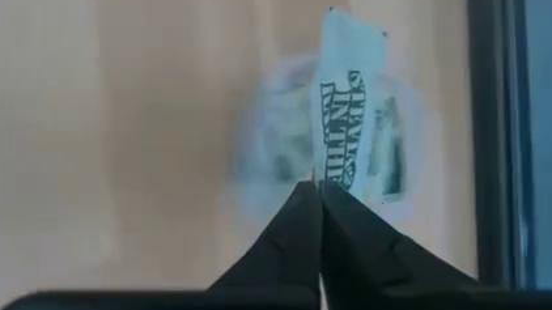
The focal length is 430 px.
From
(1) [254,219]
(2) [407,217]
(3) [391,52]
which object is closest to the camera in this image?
(1) [254,219]

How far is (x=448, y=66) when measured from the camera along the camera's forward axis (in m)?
0.29

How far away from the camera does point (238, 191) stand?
22.8 centimetres

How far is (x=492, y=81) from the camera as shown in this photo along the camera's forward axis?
0.29m

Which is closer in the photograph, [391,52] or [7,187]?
[7,187]

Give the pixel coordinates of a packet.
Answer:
[345, 117]

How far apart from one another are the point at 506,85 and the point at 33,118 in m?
0.28

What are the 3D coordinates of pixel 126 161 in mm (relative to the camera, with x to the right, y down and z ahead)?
(-72, 3, 201)

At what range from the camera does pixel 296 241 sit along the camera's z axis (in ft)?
0.23

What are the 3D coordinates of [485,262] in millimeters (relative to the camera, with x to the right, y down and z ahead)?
(153, 78, 315)

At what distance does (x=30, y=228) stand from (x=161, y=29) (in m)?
0.11

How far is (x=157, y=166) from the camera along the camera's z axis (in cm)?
20.8

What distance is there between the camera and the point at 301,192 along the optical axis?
0.09 m

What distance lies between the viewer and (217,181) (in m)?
0.22

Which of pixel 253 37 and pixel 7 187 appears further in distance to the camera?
pixel 253 37

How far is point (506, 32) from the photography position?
0.918 feet

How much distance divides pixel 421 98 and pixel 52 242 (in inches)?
9.05

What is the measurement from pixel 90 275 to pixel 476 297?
0.20 meters
